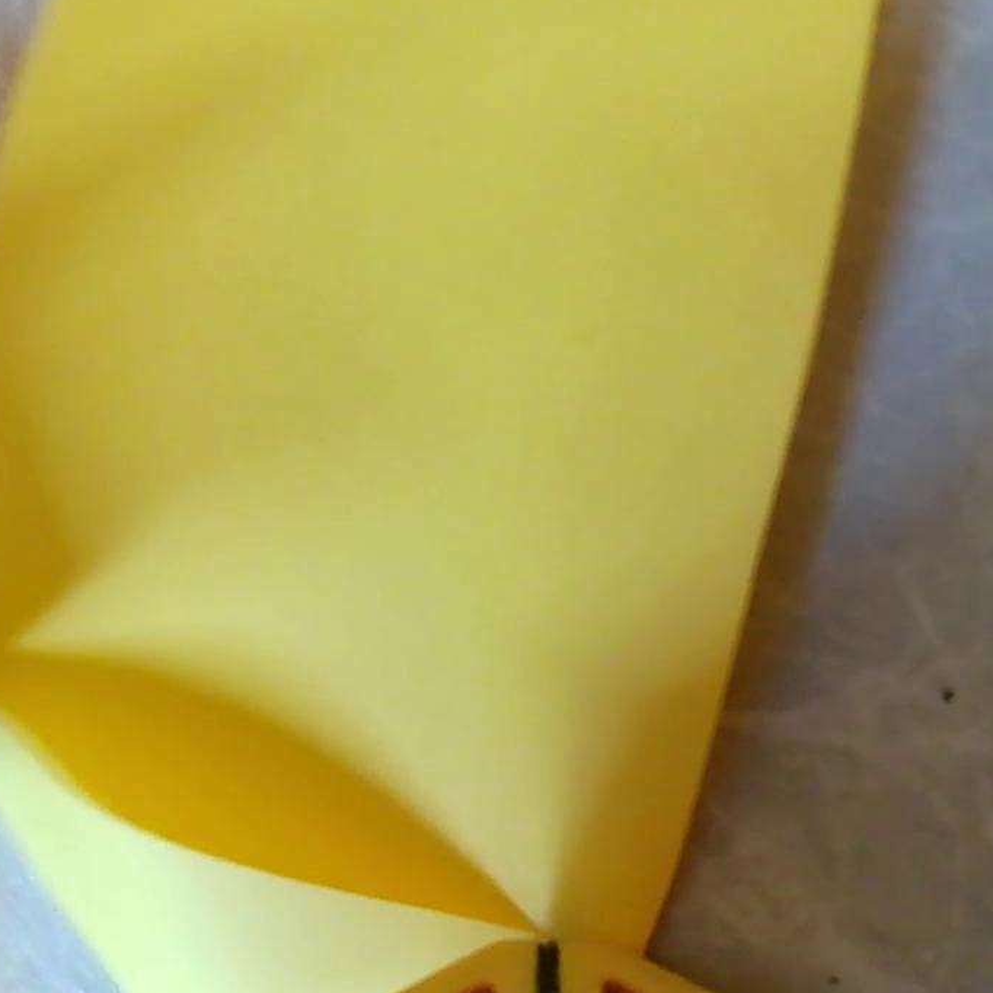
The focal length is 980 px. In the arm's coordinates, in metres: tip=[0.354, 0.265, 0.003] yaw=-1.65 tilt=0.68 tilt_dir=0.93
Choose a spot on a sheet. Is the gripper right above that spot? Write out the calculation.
Sheet: pixel (433, 277)
Spot straight below the gripper: (561, 944)
Gap right in the image ≈ -0.008 m
Gap up in the image ≈ 0.066 m
Image right, in the arm's axes = (cos(yaw), sin(yaw)) = (cos(-1.65), sin(-1.65)) = (-0.079, -0.997)
Image up, in the arm's axes = (-sin(yaw), cos(yaw)) = (0.997, -0.079)
Move = gap right × image right + gap up × image up = -0.008 × (-0.079, -0.997) + 0.066 × (0.997, -0.079) = (0.066, 0.003) m
Target = tip + move = (0.354, 0.265) + (0.066, 0.003) = (0.420, 0.268) m
Length of the move = √(0.066² + 0.003²) = 0.066 m
Lined up (within 0.02 m)? 0.066 ≥ 0.02, so no
